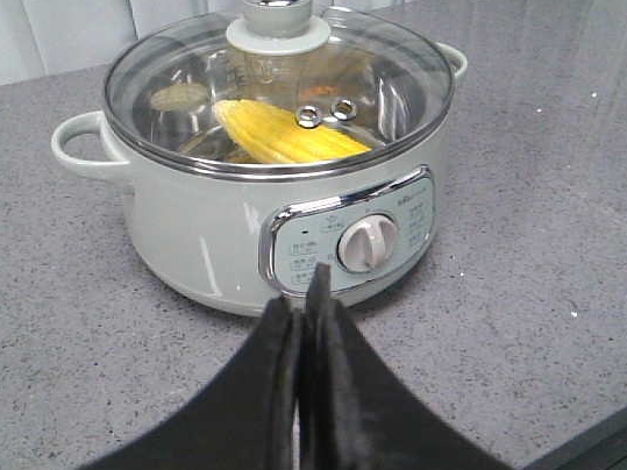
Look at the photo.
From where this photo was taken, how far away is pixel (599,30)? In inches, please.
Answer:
30.4 in
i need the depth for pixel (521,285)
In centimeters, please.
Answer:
42.6 cm
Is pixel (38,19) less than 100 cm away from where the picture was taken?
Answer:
yes
